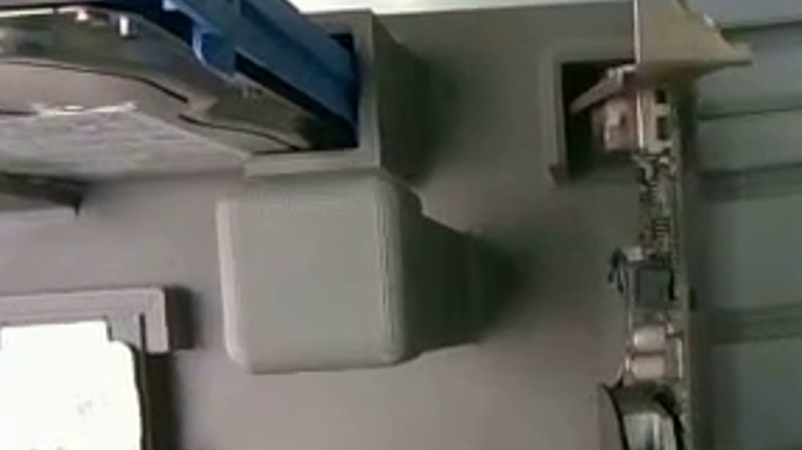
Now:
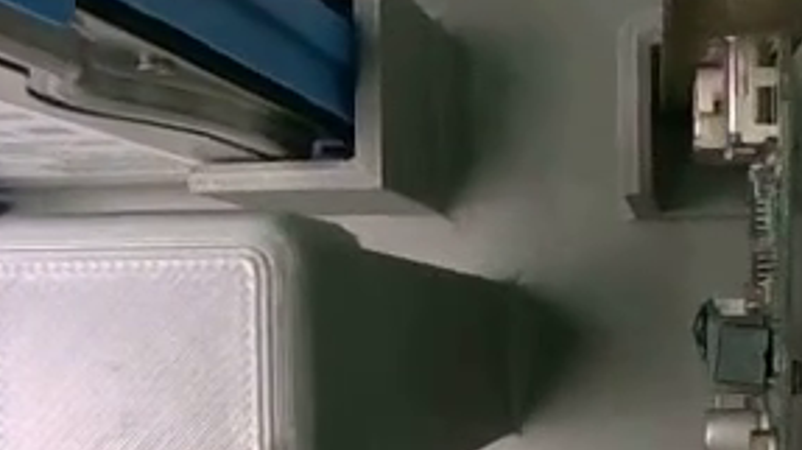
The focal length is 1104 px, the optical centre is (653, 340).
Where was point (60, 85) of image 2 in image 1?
[199, 109]
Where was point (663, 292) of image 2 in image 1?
[579, 238]
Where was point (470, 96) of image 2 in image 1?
[433, 101]
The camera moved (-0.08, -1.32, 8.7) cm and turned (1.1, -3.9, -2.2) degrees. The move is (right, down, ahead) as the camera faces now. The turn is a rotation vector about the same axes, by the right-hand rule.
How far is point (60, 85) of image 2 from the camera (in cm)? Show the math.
Match in image 1: (199, 109)
Lens distortion: small
With the camera's turn undone = (199, 109) rotated by (-1.1, 3.9, 2.2) degrees = (295, 121)
Shift in x = 295 - 60 = 235 px
Pixels from centre = 295 - 653 = -358 px
Depth = (focal length × move right - pixels from centre × move ahead) / shift = (1104 × (-0.08) - (-358) × 8.7) / 235 = (-88.32 - (-3114.6)) / 235 = 3026.28 / 235 = 12.9 cm
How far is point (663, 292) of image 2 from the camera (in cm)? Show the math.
Match in image 1: (579, 238)
Lens distortion: small
With the camera's turn undone = (579, 238) rotated by (-1.1, 3.9, 2.2) degrees = (658, 258)
Shift in y = 258 - 292 = -34 px
Pixels from centre = 258 - 340 = -82 px
Depth = (focal length × move down - pixels from centre × move ahead) / shift = (1104 × (-1.32) - (-82) × 8.7) / (-34) = (-1457.28 - (-713.4)) / (-34) = -743.88 / (-34) = 21.9 cm
